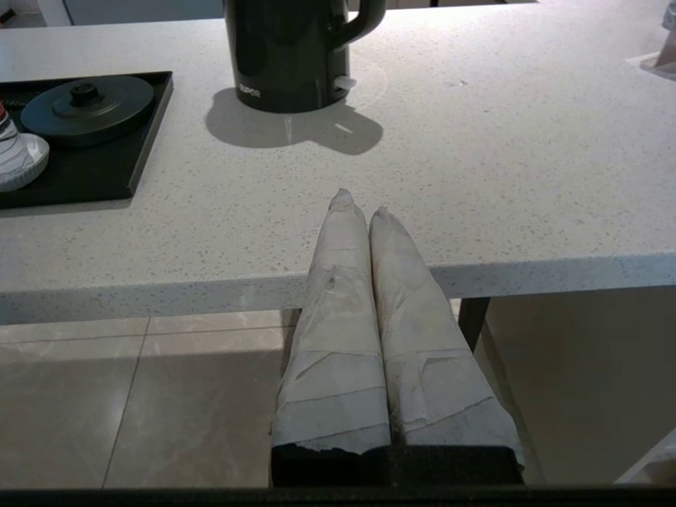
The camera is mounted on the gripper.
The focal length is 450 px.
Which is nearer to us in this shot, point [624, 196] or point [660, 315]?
point [624, 196]

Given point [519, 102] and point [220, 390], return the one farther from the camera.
point [220, 390]

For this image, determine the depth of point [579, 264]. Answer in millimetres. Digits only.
320

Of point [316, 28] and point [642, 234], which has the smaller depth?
point [642, 234]

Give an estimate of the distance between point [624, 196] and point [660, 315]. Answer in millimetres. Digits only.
343

